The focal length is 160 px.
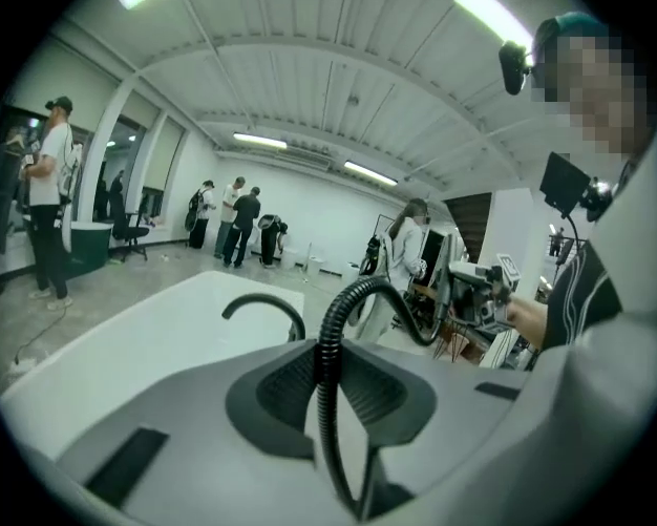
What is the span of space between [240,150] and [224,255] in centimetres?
285.1

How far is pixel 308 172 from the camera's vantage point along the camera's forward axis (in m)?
3.553

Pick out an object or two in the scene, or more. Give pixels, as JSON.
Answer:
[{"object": "hose", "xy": [329, 352]}]

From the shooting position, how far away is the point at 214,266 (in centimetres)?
245.5

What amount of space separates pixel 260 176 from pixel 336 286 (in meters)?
3.430

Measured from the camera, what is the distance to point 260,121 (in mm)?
2152

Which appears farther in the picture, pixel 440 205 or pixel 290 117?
pixel 440 205

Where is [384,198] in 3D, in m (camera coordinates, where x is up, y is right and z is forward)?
(1.676, 1.466, 3.832)

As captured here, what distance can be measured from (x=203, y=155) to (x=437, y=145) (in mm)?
4816

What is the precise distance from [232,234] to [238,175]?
2232 mm

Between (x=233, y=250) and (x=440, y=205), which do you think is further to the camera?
(x=440, y=205)

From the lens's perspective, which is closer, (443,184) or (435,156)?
(435,156)

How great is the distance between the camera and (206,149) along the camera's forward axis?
276.3cm

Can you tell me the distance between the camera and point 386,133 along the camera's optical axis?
6.391ft

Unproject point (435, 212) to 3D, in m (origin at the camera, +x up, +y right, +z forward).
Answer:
(1.395, 2.946, 3.782)

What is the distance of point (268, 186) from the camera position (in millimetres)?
3775

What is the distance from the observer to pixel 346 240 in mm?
4213

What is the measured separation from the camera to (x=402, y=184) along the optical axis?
338.0 centimetres
